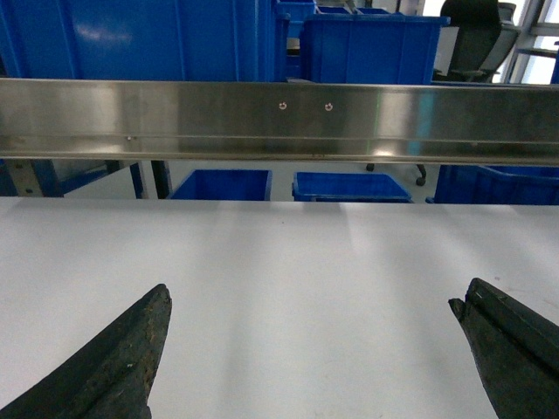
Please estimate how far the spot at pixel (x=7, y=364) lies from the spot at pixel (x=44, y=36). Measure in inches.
Around 14.4 in.

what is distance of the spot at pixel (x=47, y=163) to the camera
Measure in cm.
Around 66.9 cm.

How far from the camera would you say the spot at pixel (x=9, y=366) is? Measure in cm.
Around 30.2 cm.

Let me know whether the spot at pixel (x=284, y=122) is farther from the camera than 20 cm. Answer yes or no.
Yes.

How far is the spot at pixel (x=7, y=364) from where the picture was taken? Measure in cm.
Around 30.4 cm.

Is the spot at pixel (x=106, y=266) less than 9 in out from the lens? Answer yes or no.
No.

